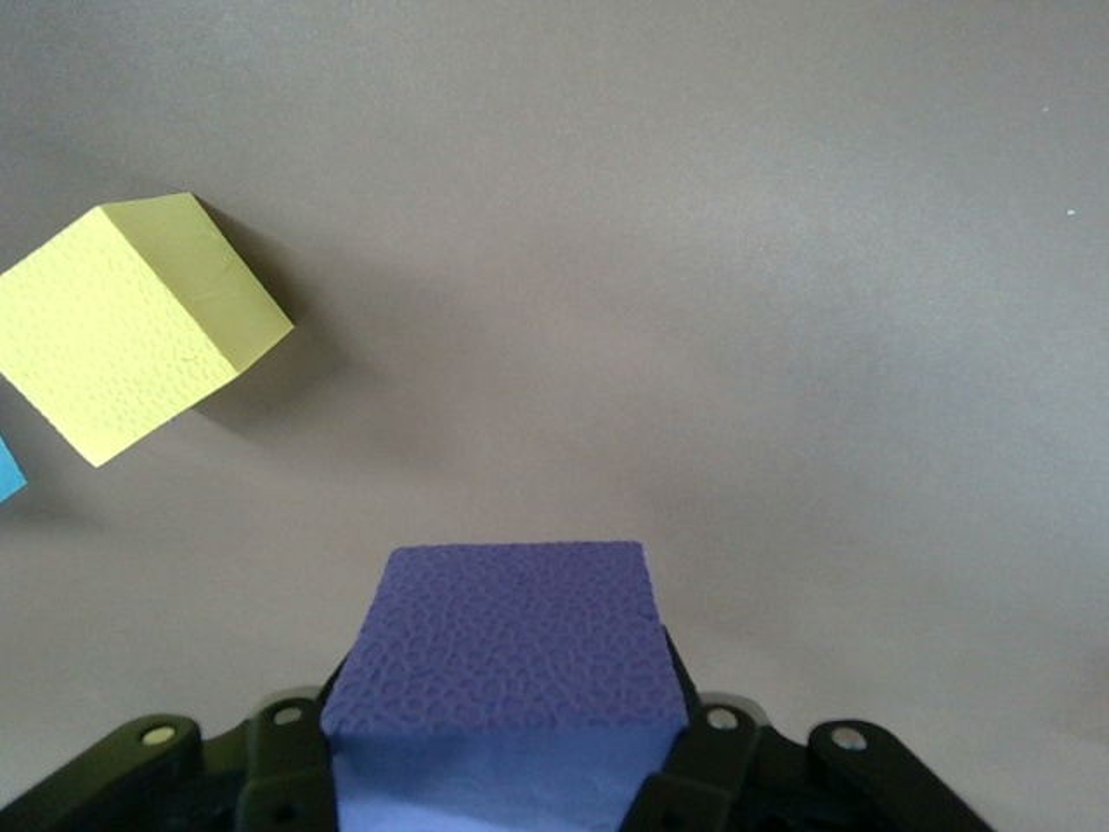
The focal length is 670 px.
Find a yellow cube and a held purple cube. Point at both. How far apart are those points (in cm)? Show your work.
Yellow cube: pixel (139, 330), depth ≈ 20.1 cm
Held purple cube: pixel (503, 650), depth ≈ 11.9 cm
Gap in the image plane ≈ 13.5 cm
Depth gap = 20.1 − 11.9 = 8.2 cm
Total distance = √(gap in the image plane² + depth gap²) = √(13.5² + 8.2²) = 15.8 cm
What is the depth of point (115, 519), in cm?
29.3
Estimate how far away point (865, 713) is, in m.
0.369
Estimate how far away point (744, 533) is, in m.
0.317
